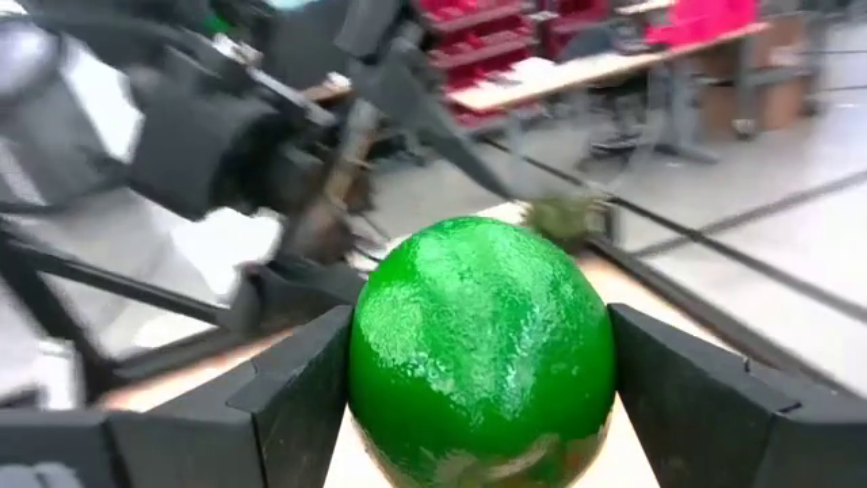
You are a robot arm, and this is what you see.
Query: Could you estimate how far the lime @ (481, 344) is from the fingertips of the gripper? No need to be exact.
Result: ~3 centimetres
